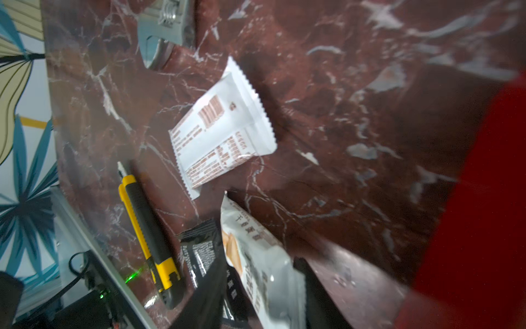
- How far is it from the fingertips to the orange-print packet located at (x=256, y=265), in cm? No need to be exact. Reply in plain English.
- The gap between the jaw tips and the orange-print packet located at (x=256, y=265) is about 1 centimeter.
